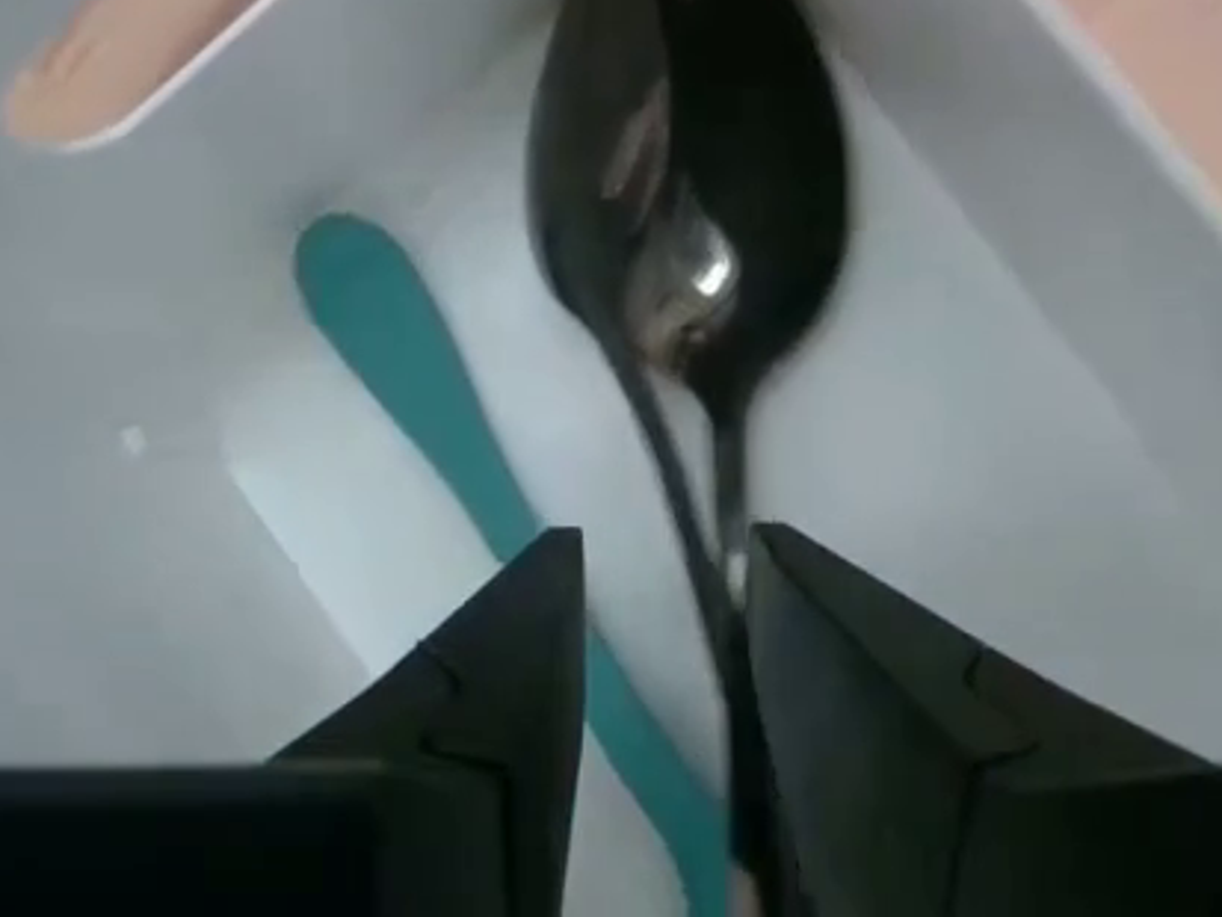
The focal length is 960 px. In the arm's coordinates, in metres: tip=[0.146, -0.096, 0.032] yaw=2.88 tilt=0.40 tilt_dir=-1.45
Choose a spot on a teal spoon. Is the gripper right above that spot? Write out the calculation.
Teal spoon: at (362, 285)
Spot straight below the gripper: (696, 521)
Error right in the image ≈ -0.056 m
Error up in the image ≈ 0.038 m
Image right, in the arm's axes = (cos(yaw), sin(yaw)) = (cos(2.88), sin(2.88)) = (-0.966, 0.259)
Image up, in the arm's axes = (-sin(yaw), cos(yaw)) = (-0.259, -0.966)
Move = error right × image right + error up × image up = -0.056 × (-0.966, 0.259) + 0.038 × (-0.259, -0.966) = (0.044, -0.051) m
New position = tip + move = (0.146, -0.096) + (0.044, -0.051) = (0.190, -0.147) m
Distance to move = √(0.044² + (-0.051)²) = 0.067 m
Lined up (within 0.02 m)? 0.067 ≥ 0.02, so no
